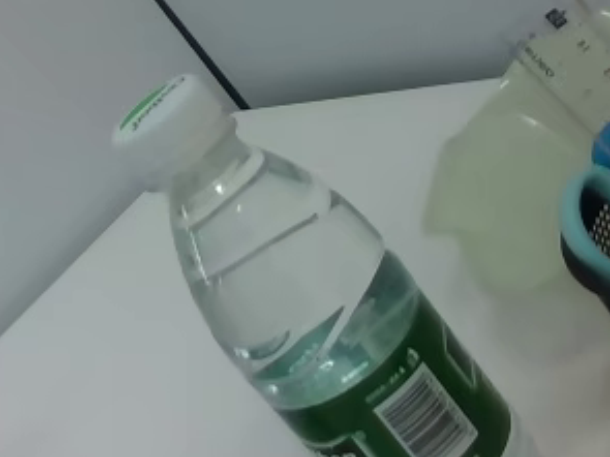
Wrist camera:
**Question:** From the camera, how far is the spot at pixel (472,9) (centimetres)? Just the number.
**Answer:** 68.8

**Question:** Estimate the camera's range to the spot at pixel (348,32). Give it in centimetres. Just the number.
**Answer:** 79.1

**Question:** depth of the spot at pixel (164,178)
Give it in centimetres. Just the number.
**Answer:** 35.4

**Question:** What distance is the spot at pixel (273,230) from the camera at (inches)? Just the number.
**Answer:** 14.2

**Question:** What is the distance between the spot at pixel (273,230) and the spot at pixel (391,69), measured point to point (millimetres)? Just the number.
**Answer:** 443

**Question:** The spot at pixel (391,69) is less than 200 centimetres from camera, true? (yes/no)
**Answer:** Yes.

